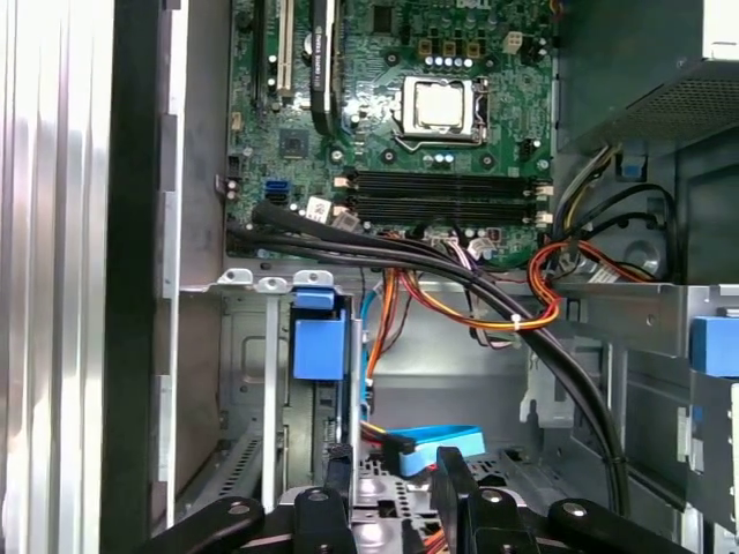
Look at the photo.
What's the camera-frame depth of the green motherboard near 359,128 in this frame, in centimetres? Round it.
Estimated at 34 centimetres.

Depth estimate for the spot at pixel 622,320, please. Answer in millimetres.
Roughly 255 millimetres from the viewpoint.

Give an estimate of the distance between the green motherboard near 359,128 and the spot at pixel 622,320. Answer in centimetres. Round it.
They're about 22 centimetres apart.

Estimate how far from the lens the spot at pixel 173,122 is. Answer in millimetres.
Estimated at 188 millimetres.

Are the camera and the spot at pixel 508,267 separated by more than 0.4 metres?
no

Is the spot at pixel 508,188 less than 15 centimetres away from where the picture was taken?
no

